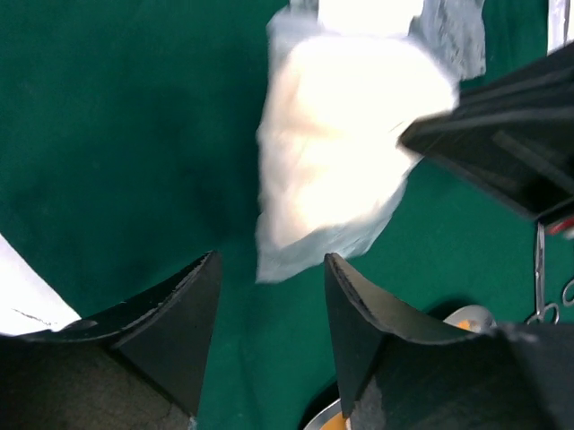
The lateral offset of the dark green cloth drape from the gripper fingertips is 59 mm left.
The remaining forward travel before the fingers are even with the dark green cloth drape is 48 mm.
